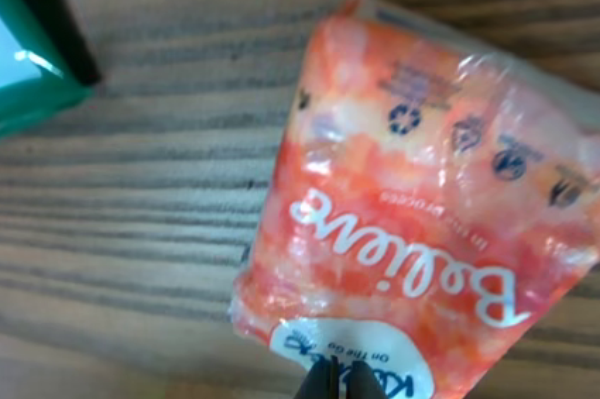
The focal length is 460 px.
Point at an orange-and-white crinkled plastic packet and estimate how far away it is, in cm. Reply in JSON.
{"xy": [469, 178], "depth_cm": 6.6}
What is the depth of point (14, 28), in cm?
9.5
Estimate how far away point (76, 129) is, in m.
0.116
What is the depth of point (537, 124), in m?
0.062
